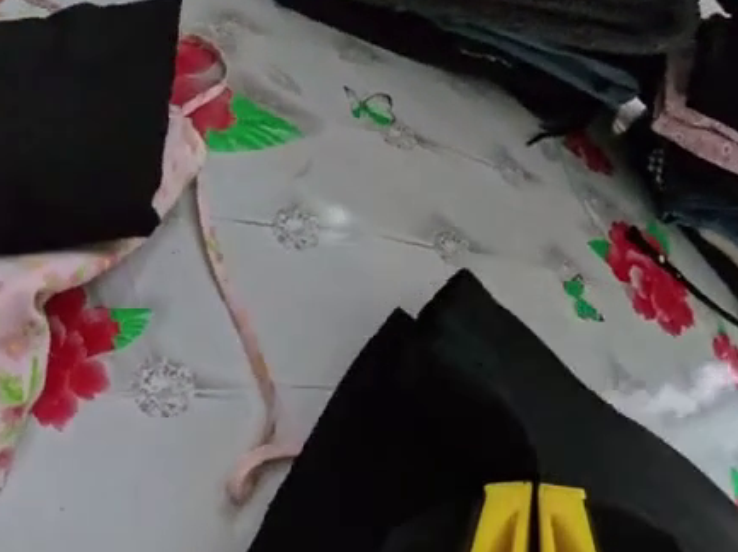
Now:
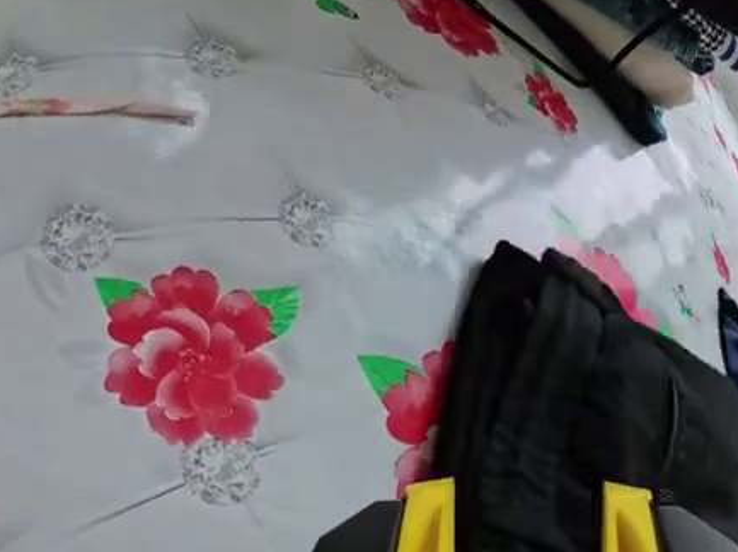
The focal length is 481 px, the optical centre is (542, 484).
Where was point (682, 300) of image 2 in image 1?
out of view
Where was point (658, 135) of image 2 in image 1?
out of view
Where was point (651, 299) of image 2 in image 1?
out of view
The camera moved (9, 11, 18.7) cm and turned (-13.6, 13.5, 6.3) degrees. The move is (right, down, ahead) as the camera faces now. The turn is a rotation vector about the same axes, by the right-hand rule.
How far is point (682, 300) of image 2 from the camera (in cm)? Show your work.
In image 1: out of view, so can't triangulate
Depth by eye ~ 74.2 cm
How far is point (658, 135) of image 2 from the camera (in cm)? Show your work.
In image 1: out of view, so can't triangulate
Depth by eye ~ 68.9 cm
